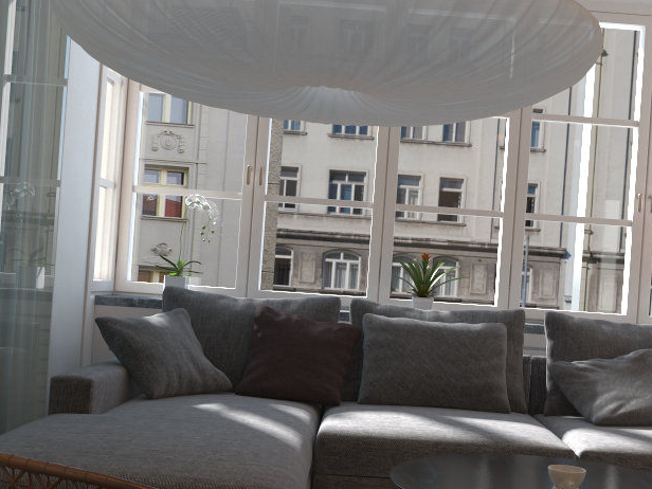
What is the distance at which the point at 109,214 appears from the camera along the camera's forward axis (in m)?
19.9

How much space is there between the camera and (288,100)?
270 centimetres

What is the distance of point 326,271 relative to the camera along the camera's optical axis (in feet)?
201

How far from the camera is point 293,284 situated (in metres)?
61.7

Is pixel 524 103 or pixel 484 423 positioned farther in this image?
pixel 484 423

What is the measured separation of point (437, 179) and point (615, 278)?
518 inches

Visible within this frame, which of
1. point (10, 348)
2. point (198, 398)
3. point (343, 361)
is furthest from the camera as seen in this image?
point (343, 361)

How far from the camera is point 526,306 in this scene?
56.7m

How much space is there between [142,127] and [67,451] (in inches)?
2460

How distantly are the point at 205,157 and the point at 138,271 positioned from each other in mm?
8818

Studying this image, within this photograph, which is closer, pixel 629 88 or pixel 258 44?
pixel 258 44

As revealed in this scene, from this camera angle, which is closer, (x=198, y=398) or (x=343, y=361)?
(x=198, y=398)

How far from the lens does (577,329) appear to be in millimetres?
4245

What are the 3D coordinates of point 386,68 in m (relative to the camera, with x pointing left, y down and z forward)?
(-0.14, -0.41, 2.20)

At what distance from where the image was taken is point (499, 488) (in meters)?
2.28

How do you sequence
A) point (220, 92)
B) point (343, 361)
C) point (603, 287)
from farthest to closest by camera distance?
point (603, 287) → point (343, 361) → point (220, 92)

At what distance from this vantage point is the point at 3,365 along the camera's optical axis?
138 inches

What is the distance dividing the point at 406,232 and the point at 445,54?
190ft

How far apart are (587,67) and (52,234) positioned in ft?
7.85

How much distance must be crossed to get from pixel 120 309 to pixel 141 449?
2.01 metres

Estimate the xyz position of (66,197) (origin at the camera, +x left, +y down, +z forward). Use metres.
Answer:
(1.11, -0.20, 4.11)

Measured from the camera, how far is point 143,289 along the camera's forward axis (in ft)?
16.2

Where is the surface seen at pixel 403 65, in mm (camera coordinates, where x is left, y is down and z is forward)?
(-181, -414, 2177)
